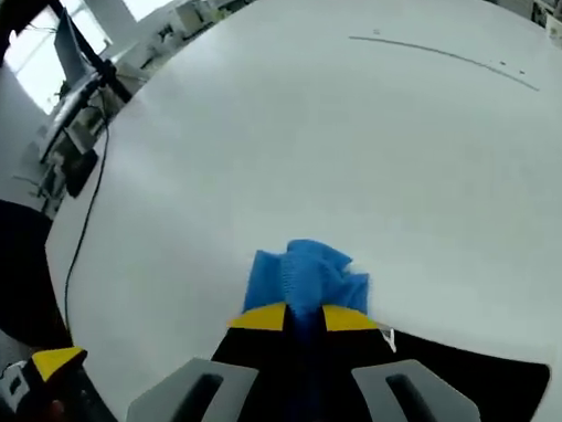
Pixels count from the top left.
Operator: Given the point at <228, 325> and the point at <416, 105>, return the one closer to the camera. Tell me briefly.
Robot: Looks like the point at <228, 325>.
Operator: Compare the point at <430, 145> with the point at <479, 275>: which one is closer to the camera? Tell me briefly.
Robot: the point at <479, 275>
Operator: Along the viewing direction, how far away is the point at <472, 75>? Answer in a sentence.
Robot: The depth is 17.0 centimeters.
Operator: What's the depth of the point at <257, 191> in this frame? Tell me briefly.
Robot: Depth: 18.4 centimeters.
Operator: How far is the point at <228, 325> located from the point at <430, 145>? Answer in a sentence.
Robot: I get 20.5 centimeters.
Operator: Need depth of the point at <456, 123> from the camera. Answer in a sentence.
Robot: It's about 15.4 centimeters away.
